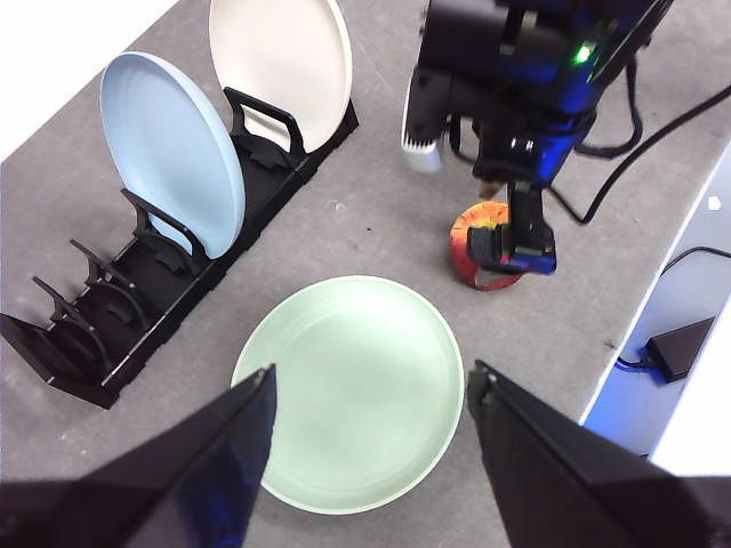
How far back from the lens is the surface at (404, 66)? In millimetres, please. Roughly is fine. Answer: 636 millimetres or so.
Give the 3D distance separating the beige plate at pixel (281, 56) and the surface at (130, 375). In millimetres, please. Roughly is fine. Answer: About 362 millimetres, straight-line.
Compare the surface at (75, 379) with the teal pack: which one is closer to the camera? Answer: I don't see the teal pack anywhere in the frame.
